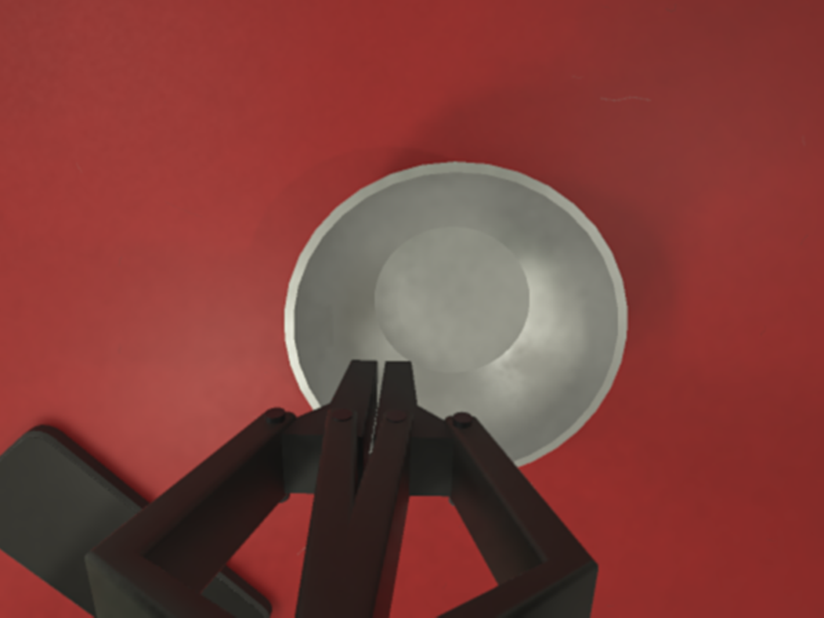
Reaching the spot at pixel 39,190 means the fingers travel 13.9 centimetres left, 5.0 centimetres up and 6.8 centimetres forward.
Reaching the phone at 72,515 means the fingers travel 15.4 centimetres left, 10.2 centimetres down and 6.2 centimetres forward.
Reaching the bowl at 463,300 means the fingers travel 2.9 centimetres right, 0.6 centimetres up and 6.0 centimetres forward.
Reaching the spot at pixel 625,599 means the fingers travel 11.7 centimetres right, 15.9 centimetres down and 6.4 centimetres forward.
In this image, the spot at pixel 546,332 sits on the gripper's right.
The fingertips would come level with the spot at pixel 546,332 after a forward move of 5.4 centimetres.
